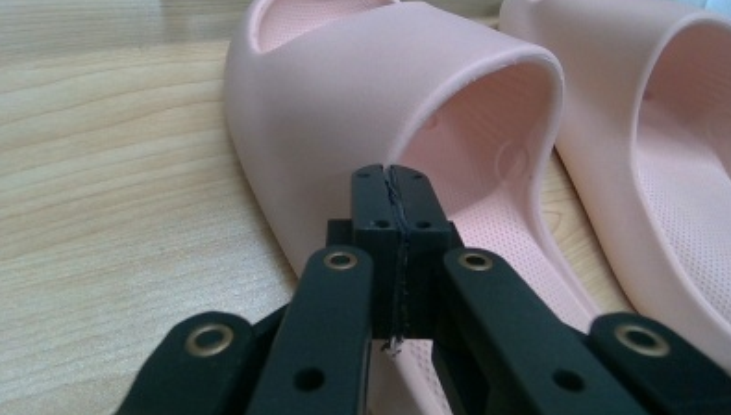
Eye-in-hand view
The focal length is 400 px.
Of pixel (200, 65) and pixel (134, 339), is the latter farther from the camera? (yes/no)
no
Of pixel (167, 32) and pixel (348, 293), is the latter farther from the camera? (yes/no)
no
Of pixel (452, 162) and pixel (517, 397), is the latter farther from the camera? (yes/no)
no
Depth of pixel (650, 6) from the viewer, in centimeters?
19.9 cm
how far apart pixel (134, 339) and pixel (348, 293)
In centimeters, please.
9.6 cm
I'm wondering how far pixel (452, 162) is from pixel (167, 32). In centimeters, please.
15.4 cm
